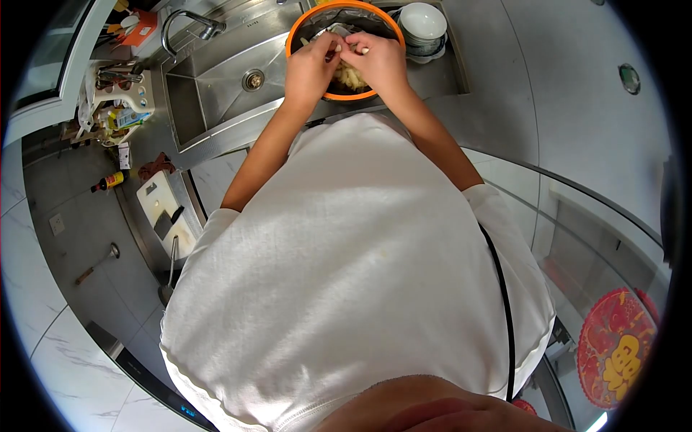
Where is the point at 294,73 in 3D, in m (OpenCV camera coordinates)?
(-0.069, -0.218, 0.297)

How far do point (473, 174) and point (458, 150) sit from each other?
5.3 cm

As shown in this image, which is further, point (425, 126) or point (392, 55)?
point (425, 126)

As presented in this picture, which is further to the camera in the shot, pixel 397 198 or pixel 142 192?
pixel 142 192

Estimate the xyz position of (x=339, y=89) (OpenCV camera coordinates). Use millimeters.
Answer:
(3, -280, 455)

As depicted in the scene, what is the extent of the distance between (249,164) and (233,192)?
0.182 feet

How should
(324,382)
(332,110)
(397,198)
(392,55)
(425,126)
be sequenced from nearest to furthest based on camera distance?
1. (324,382)
2. (397,198)
3. (392,55)
4. (425,126)
5. (332,110)

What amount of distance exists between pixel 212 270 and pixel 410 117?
0.346 metres

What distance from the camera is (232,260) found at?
7.84 inches

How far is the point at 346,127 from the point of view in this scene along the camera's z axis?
344mm

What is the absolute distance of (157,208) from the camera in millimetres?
804

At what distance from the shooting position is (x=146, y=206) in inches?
31.36

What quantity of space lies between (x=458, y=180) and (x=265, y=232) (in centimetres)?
31.2

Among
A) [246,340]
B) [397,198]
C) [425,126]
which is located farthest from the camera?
[425,126]

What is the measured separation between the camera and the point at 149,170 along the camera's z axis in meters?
0.723

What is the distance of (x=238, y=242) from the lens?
8.17 inches

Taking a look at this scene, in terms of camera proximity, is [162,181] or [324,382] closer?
[324,382]

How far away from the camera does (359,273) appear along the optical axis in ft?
0.611

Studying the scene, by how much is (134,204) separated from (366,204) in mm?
1228

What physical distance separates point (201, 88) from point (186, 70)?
0.418 ft

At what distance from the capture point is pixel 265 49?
76.1cm

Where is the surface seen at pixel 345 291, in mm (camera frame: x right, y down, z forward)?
(7, 68, 179)

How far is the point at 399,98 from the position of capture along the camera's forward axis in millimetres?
312
